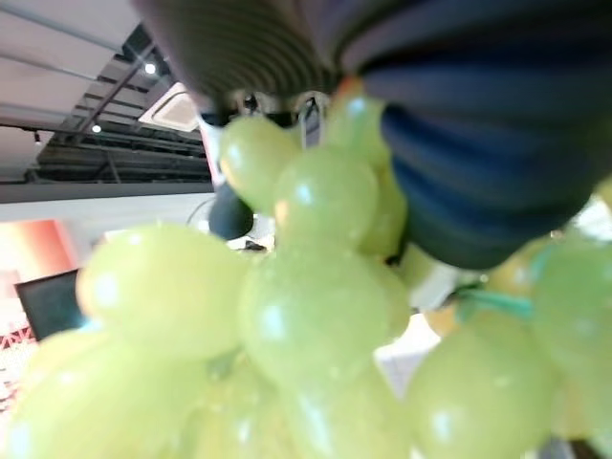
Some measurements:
Question: Which sits further from the lens, the spot at pixel (579, 185) or the spot at pixel (436, 277)?
Answer: The spot at pixel (436, 277).

Question: How far into the scene is the spot at pixel (97, 336), counting from the camera?
Answer: 6.6 cm.

Question: Is distance camera to the spot at pixel (222, 262) smaller than 10 cm?
Answer: Yes.

Question: Can you tell me which is farther away, the spot at pixel (222, 124) or the spot at pixel (270, 312)?
Answer: The spot at pixel (222, 124).

Question: What's the range from the camera to the spot at pixel (221, 248)?
Answer: 6.9 cm.

Question: Measure how far the spot at pixel (270, 312) and the spot at pixel (436, 277) are from each other.
Answer: 4.4 cm.

Question: What is the true 3D distance from the spot at pixel (222, 124) to the spot at pixel (221, 248)?
Answer: 5.2 cm.

